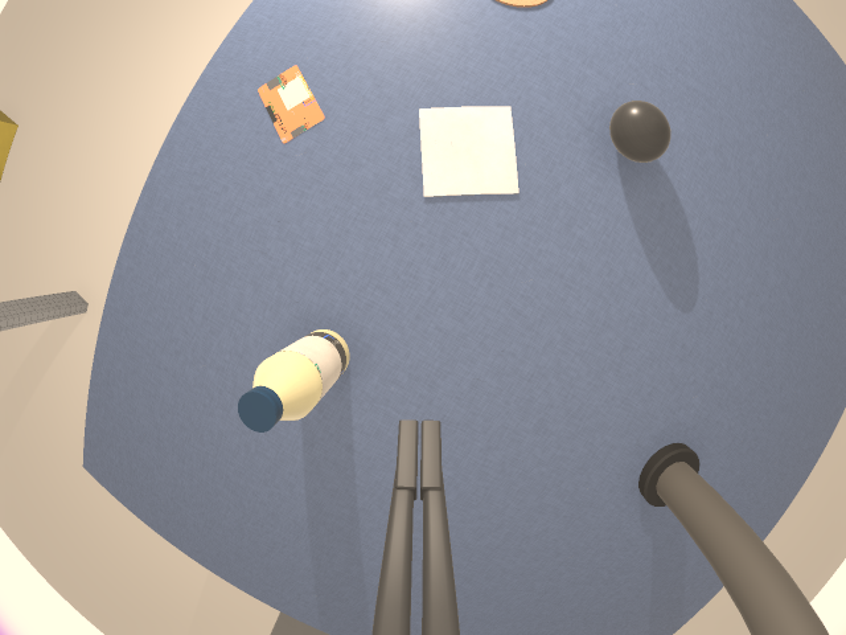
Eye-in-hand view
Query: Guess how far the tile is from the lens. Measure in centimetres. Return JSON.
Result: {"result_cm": 35.6}
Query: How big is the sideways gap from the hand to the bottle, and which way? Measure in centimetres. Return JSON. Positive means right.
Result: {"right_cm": -9.5}
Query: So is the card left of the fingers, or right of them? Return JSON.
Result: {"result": "left"}
